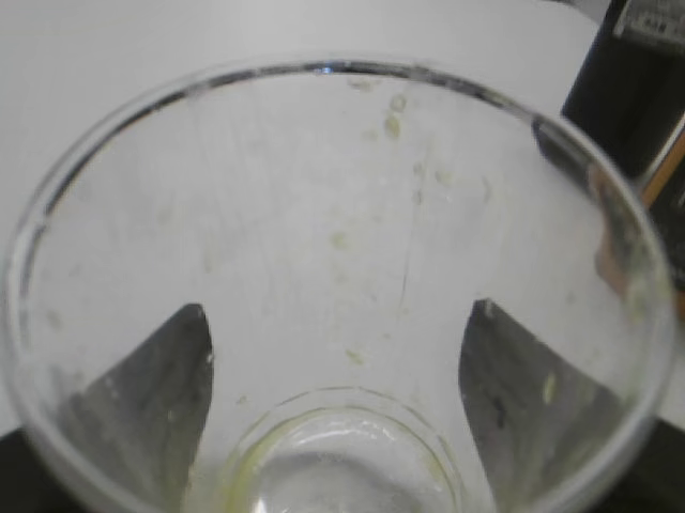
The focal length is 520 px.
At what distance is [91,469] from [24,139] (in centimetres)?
25.2

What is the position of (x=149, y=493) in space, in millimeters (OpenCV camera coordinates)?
(-29, 38, 79)

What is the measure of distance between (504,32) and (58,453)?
487 mm

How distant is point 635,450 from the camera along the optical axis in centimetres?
6.7

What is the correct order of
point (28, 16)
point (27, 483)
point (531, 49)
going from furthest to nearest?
point (531, 49)
point (28, 16)
point (27, 483)

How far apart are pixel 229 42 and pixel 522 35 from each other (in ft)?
0.842

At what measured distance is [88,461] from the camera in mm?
63

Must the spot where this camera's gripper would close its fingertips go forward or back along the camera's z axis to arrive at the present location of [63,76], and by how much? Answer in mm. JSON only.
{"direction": "forward", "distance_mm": 198}

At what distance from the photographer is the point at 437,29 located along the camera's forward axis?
1.513ft

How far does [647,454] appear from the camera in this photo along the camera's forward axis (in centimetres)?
6.6

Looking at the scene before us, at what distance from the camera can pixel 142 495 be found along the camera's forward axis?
7.6 cm

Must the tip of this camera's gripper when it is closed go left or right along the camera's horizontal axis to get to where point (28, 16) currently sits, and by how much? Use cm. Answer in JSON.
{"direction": "left", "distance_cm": 23.1}

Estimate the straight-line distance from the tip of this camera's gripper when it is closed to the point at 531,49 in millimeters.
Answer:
397

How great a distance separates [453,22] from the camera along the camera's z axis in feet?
1.569

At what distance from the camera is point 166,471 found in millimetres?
88

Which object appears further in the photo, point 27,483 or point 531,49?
point 531,49

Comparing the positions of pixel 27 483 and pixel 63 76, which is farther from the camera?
pixel 63 76

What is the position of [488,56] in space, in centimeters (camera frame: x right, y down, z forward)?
(11.5, -14.4, 42.1)

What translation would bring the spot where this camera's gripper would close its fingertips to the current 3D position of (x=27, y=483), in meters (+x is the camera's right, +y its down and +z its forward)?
(-0.034, 0.002, -0.063)

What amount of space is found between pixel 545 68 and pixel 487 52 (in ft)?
0.155

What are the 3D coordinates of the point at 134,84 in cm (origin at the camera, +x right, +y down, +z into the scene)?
(-12.8, -9.2, 32.0)

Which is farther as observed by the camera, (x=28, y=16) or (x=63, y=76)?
(x=28, y=16)

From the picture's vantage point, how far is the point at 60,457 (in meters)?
0.063

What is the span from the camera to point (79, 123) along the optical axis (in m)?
0.280

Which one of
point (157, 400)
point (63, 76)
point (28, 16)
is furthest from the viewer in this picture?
point (28, 16)

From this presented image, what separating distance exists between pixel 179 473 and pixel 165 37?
0.358 metres

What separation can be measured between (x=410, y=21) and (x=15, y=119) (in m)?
0.328
